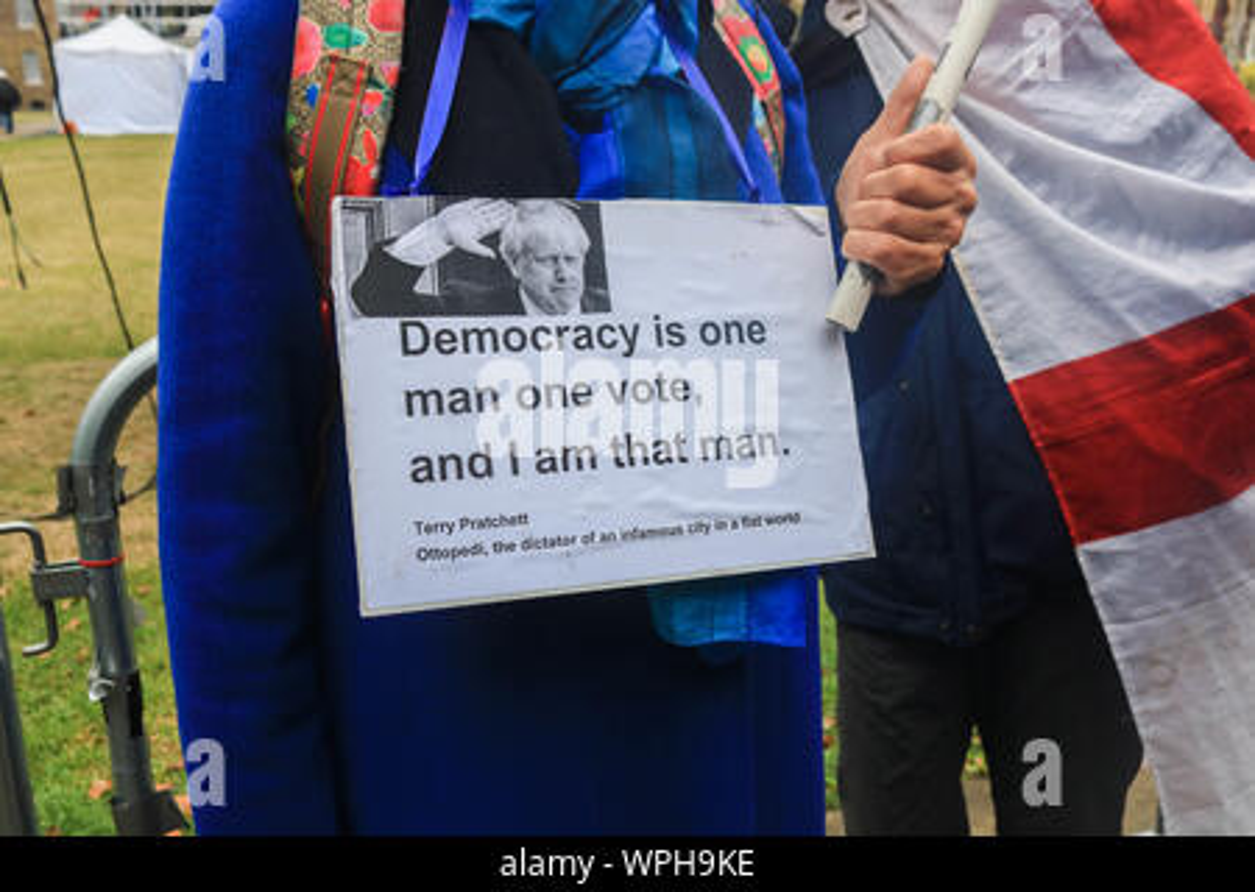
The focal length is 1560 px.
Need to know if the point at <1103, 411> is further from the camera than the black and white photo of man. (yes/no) Yes
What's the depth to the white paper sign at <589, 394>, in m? Around 1.23 m
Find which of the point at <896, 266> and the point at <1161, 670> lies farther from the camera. The point at <1161, 670>
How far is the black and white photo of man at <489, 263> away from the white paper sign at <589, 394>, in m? Around 0.13 m
